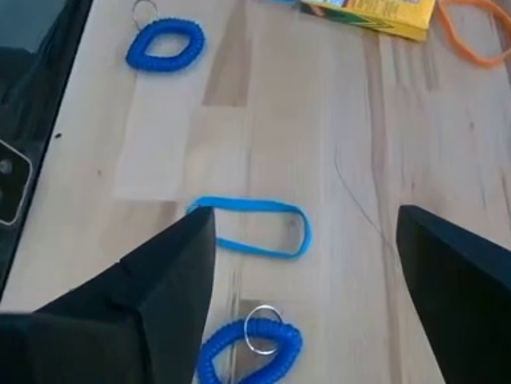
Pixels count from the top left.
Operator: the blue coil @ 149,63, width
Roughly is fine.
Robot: 5cm.
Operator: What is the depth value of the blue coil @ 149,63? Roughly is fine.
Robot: 31cm.
